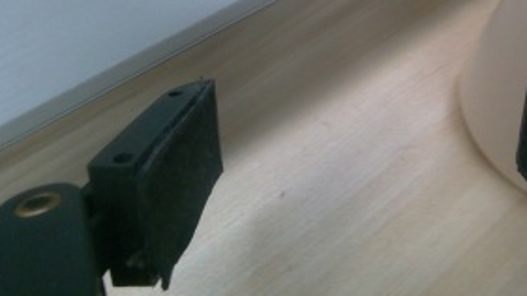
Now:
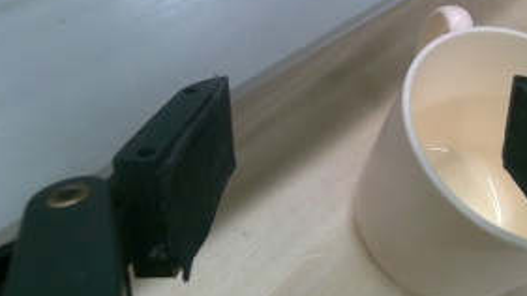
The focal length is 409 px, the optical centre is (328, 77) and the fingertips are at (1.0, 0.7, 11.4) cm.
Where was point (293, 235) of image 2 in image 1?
[383, 128]
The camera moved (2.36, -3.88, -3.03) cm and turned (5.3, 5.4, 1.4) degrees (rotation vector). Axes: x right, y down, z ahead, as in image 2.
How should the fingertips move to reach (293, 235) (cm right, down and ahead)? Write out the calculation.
Same point in image 1: (383, 128)
Lens distortion: small
Without the rotation = (383, 128) rotated by (-5.3, -5.4, -1.4) degrees = (346, 166)
Shift in y = 166 − 235 = -69 px
Pixels from centre = 166 − 77 = 89 px
Depth = (focal length × move down − pixels from centre × move ahead) ÷ shift = (409 × (-3.88) − 89 × (-3.03)) ÷ (-69) = (-1586.92 − (-269.67)) ÷ (-69) = -1317.25 ÷ (-69) = 19.1 cm
Right of the camera = (x − centre x) × depth ÷ focal length = (293 − 328) × 19.1 ÷ 409 = -1.6 cm
Down from the camera = (y − centre y) × depth ÷ focal length = (235 − 77) × 19.1 ÷ 409 = 7.4 cm
Offset = (right, down, depth) − fingertips = (-1.6, 7.4, 19.1) − (1.0, 0.7, 11.4) = (-2.6, 6.7, 7.7) cm
If I closed now, would that point be between the fingertips? no
